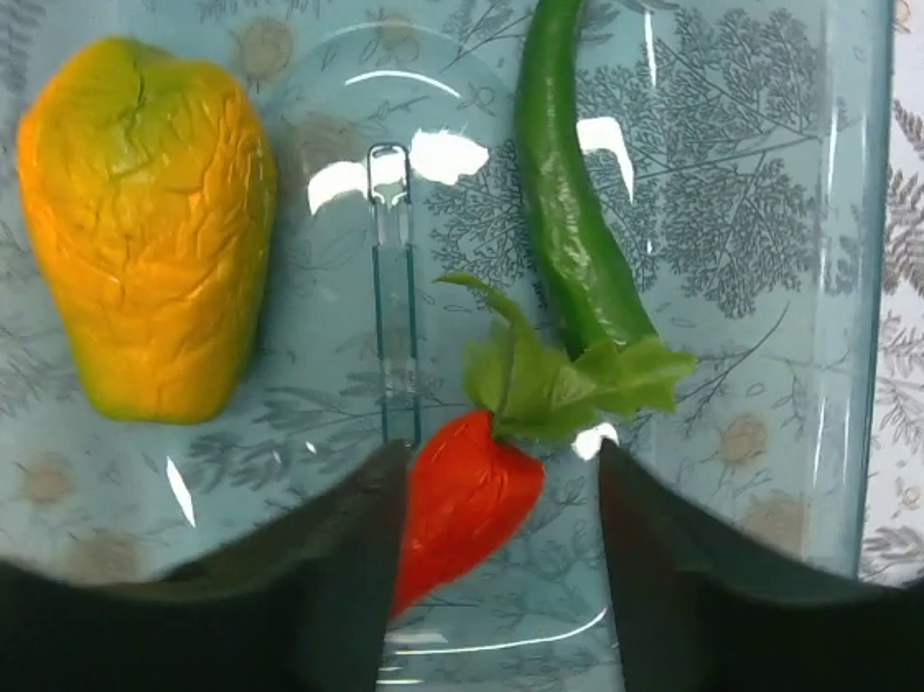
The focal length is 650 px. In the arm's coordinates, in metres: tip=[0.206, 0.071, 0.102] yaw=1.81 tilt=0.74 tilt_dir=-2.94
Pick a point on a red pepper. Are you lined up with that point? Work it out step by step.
Red pepper: at (476, 486)
Where the gripper would land, going straight down: (499, 421)
Offset right in the image ≈ -0.006 m
Offset up in the image ≈ -0.017 m
Image right, in the arm's axes = (cos(yaw), sin(yaw)) = (cos(1.81), sin(1.81)) = (-0.237, 0.972)
Image up, in the arm's axes = (-sin(yaw), cos(yaw)) = (-0.972, -0.237)
Move = offset right × image right + offset up × image up = -0.006 × (-0.237, 0.972) + (-0.017) × (-0.972, -0.237) = (0.018, -0.002) m
New position = tip + move = (0.206, 0.071) + (0.018, -0.002) = (0.224, 0.069) m
Distance to move = √(0.018² + (-0.002)²) = 0.018 m
Lined up (within 0.02 m)? 0.018 < 0.02, so yes
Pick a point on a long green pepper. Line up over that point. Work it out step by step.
Long green pepper: at (582, 264)
Where the gripper would land, going straight down: (499, 421)
Offset right in the image ≈ 0.026 m
Offset up in the image ≈ 0.045 m
Image right, in the arm's axes = (cos(yaw), sin(yaw)) = (cos(1.81), sin(1.81)) = (-0.237, 0.972)
Image up, in the arm's axes = (-sin(yaw), cos(yaw)) = (-0.972, -0.237)
Move = offset right × image right + offset up × image up = 0.026 × (-0.237, 0.972) + 0.045 × (-0.972, -0.237) = (-0.050, 0.015) m
New position = tip + move = (0.206, 0.071) + (-0.050, 0.015) = (0.156, 0.086) m
Distance to move = √((-0.050)² + 0.015²) = 0.052 m
Lined up to begin with (within 0.02 m)? 0.052 ≥ 0.02, so no
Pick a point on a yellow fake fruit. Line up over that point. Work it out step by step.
Yellow fake fruit: at (147, 170)
Where the gripper would land, going straight down: (499, 421)
Offset right in the image ≈ -0.089 m
Offset up in the image ≈ 0.067 m
Image right, in the arm's axes = (cos(yaw), sin(yaw)) = (cos(1.81), sin(1.81)) = (-0.237, 0.972)
Image up, in the arm's axes = (-sin(yaw), cos(yaw)) = (-0.972, -0.237)
Move = offset right × image right + offset up × image up = -0.089 × (-0.237, 0.972) + 0.067 × (-0.972, -0.237) = (-0.044, -0.102) m
New position = tip + move = (0.206, 0.071) + (-0.044, -0.102) = (0.162, -0.031) m
Distance to move = √((-0.044)² + (-0.102)²) = 0.111 m
Lined up to begin with (within 0.02 m)? 0.111 ≥ 0.02, so no
